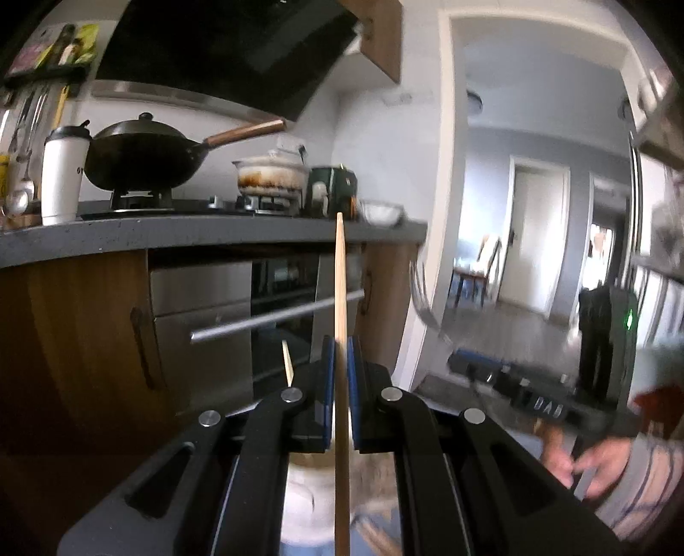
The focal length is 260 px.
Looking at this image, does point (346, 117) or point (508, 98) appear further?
point (508, 98)

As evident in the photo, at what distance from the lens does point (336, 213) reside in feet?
3.886

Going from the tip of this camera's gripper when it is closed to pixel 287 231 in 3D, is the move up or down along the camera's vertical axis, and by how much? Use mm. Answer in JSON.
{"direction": "up", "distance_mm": 133}

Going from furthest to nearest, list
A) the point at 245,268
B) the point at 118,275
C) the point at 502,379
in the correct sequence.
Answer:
the point at 245,268
the point at 118,275
the point at 502,379

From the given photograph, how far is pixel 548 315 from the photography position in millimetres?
2729

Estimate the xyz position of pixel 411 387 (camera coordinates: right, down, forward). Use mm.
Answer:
(377, 544, 1236)

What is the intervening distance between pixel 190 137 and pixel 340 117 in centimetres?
85.6

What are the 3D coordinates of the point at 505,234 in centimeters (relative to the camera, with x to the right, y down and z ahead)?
(220.1, -62.1, 293.7)

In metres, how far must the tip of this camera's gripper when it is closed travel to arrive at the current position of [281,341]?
0.500

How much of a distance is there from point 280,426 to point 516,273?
154.65 inches

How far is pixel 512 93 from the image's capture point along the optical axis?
1894 millimetres

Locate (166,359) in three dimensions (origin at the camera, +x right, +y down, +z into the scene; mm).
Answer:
(-302, 137, 376)

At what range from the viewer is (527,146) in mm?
2517

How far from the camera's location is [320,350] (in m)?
0.732

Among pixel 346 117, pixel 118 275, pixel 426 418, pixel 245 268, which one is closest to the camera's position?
pixel 426 418

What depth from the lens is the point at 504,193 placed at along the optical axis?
2.854 metres

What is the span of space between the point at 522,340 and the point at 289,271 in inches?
95.57

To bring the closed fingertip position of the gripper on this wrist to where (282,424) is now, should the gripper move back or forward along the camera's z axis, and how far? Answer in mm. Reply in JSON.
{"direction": "back", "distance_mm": 65}

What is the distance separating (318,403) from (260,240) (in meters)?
0.418

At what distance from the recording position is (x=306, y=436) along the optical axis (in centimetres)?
6.5

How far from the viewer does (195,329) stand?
1.367 ft

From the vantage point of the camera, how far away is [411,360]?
47.23 inches

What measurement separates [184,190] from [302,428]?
3.279 ft

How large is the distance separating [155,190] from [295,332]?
1.626 ft

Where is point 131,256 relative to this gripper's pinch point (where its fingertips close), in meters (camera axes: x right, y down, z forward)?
(-0.305, -0.071, 0.169)

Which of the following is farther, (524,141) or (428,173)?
(524,141)

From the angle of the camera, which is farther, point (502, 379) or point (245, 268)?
point (245, 268)
